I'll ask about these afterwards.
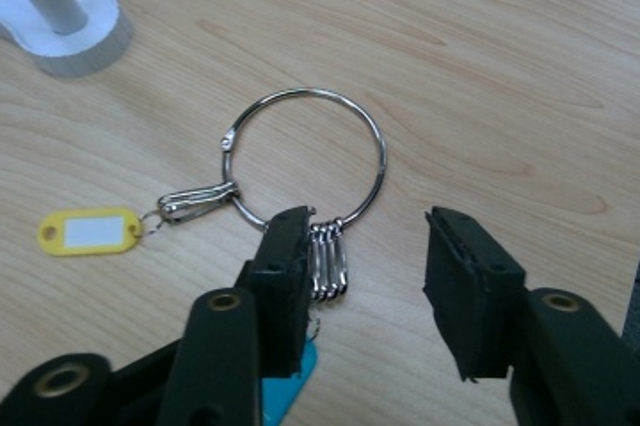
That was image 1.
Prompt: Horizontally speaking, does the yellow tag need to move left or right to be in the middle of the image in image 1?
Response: Right.

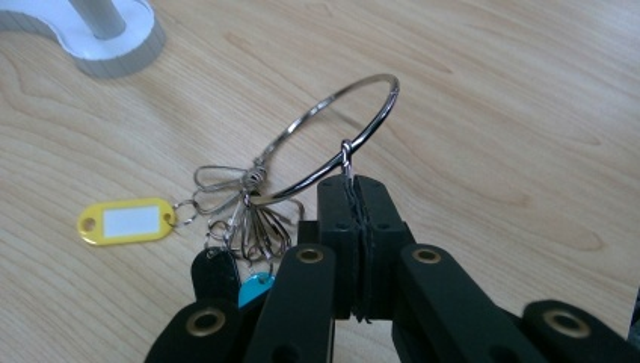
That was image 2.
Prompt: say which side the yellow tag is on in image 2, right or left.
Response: Left.

